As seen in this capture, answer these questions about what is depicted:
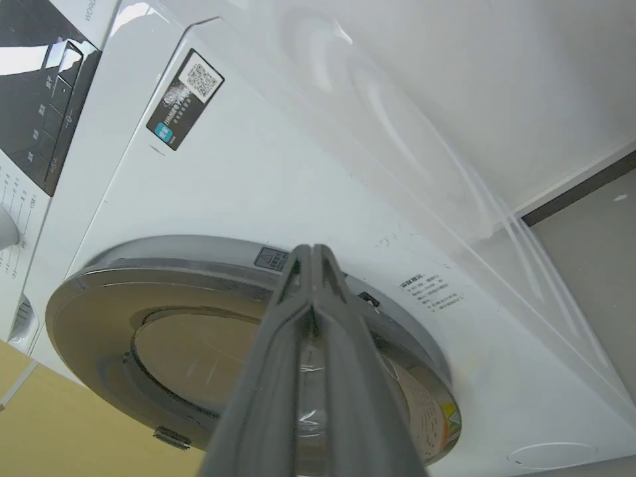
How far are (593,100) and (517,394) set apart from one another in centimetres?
58.5

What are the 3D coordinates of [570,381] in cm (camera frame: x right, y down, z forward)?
(25.5, 14.5, 33.3)

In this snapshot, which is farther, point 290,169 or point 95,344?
point 95,344

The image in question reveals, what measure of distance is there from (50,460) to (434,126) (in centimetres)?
132.1

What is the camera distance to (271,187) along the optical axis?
0.231 metres

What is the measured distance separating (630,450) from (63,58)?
29.52 inches

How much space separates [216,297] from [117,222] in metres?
0.116

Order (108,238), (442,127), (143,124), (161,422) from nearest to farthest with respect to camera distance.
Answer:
(143,124) → (108,238) → (161,422) → (442,127)

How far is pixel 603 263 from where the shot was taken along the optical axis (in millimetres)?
630

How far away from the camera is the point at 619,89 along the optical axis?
59.7cm

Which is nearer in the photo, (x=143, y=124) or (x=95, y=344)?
(x=143, y=124)

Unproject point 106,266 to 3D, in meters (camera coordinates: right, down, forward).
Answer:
(-0.179, 0.024, 0.267)

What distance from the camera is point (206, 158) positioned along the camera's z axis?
22.5 cm

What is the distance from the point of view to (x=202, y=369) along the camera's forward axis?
470mm

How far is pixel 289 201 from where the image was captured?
236 mm

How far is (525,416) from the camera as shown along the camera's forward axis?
15.26 inches

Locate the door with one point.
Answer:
(182, 344)

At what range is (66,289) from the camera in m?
0.296
